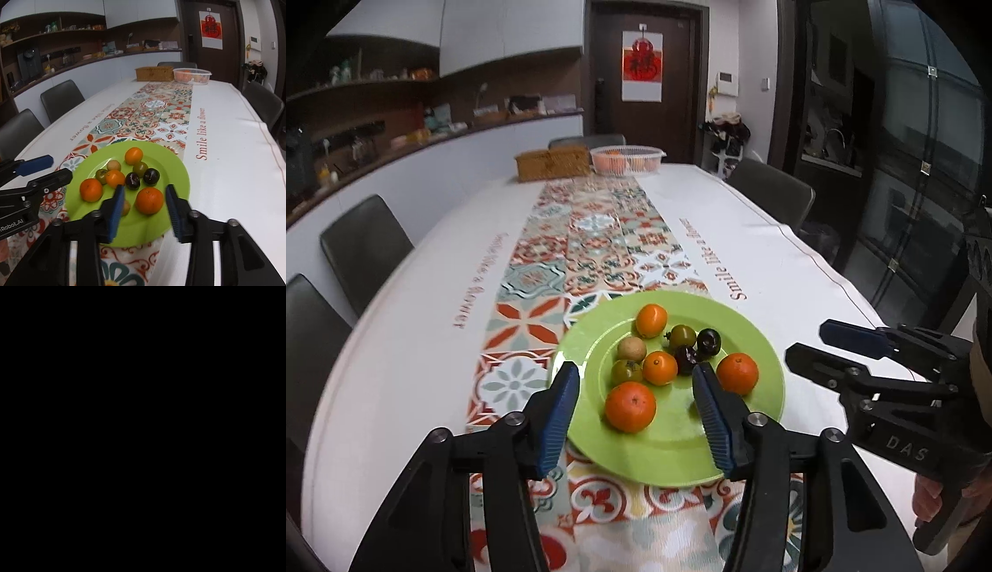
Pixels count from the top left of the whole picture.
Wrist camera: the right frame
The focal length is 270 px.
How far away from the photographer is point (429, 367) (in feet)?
0.800

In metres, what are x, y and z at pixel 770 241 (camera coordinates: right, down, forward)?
(0.275, -0.118, 0.497)

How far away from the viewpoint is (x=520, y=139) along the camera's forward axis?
1471mm

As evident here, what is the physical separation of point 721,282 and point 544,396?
0.330 m

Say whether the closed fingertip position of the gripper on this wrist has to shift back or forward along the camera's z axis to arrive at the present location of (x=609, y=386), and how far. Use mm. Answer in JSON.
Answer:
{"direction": "forward", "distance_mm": 107}

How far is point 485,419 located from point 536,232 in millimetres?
392

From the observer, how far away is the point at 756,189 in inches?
27.32

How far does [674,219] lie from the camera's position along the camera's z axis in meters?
0.549

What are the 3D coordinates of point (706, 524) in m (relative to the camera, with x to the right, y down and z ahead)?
(0.053, 0.168, 0.144)

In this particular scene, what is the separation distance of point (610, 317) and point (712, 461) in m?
0.179

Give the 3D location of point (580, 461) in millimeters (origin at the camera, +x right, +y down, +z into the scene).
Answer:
(-44, 131, 186)

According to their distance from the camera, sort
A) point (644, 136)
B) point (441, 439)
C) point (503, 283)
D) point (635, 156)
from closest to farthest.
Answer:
point (441, 439) < point (503, 283) < point (635, 156) < point (644, 136)

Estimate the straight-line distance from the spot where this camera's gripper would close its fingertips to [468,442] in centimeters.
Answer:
8.4

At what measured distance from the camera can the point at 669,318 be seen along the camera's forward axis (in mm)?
303

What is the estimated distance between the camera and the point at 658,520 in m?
0.149

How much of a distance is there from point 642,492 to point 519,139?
194.9 centimetres

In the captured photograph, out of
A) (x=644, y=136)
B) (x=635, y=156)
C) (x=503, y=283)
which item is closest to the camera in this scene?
(x=503, y=283)

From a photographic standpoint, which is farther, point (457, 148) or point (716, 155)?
point (716, 155)

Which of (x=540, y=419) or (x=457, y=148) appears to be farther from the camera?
(x=457, y=148)

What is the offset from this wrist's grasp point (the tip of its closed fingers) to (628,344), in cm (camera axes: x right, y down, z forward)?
(-0.6, 0.8, 11.7)

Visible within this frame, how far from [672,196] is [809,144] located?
208.8 centimetres

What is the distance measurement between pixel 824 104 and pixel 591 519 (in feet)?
10.362

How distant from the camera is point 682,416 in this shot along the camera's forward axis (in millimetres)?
217

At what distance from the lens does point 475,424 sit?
201mm

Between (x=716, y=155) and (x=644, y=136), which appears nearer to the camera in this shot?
(x=716, y=155)

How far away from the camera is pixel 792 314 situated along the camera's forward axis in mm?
329

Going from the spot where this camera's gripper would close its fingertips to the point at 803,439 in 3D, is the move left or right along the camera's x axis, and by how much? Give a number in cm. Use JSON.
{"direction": "right", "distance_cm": 5.6}
